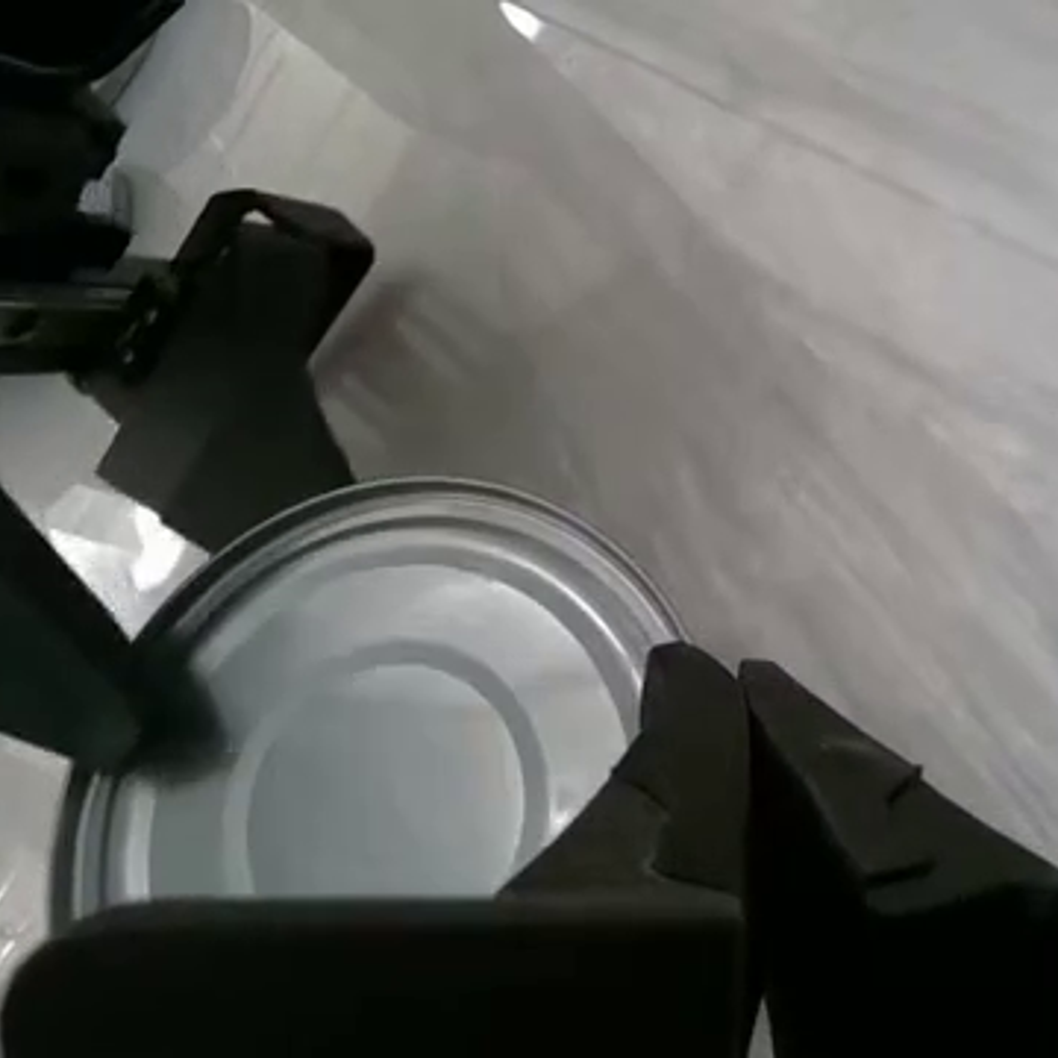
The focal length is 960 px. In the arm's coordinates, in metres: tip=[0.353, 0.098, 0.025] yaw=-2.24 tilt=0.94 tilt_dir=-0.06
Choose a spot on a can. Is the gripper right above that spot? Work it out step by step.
Can: pixel (368, 724)
Going straight down, the gripper lands at: (844, 724)
Error right in the picture ≈ -0.045 m
Error up in the picture ≈ -0.001 m
Picture right, in the arm's axes = (cos(yaw), sin(yaw)) = (cos(-2.24), sin(-2.24)) = (-0.620, -0.784)
Picture up, in the arm's axes = (-sin(yaw), cos(yaw)) = (0.784, -0.620)
Move = error right × picture right + error up × picture up = -0.045 × (-0.620, -0.784) + (-0.001) × (0.784, -0.620) = (0.027, 0.036) m
Target = tip + move = (0.353, 0.098) + (0.027, 0.036) = (0.380, 0.134) m
Length of the move = √(0.027² + 0.036²) = 0.045 m
Lined up (within 0.02 m)? 0.045 ≥ 0.02, so no
